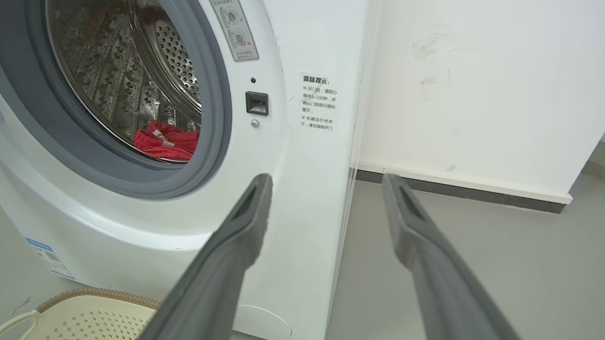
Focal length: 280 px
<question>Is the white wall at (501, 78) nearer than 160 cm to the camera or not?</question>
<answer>yes</answer>
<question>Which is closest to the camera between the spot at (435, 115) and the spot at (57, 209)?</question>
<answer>the spot at (57, 209)</answer>
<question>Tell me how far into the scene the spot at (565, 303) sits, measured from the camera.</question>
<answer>58.5 cm</answer>
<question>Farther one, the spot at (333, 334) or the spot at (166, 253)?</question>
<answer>the spot at (333, 334)</answer>
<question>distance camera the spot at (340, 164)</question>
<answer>27.3 cm</answer>
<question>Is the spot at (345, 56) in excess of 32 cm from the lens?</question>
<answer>no</answer>
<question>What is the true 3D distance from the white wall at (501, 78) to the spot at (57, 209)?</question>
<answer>99.2 cm</answer>
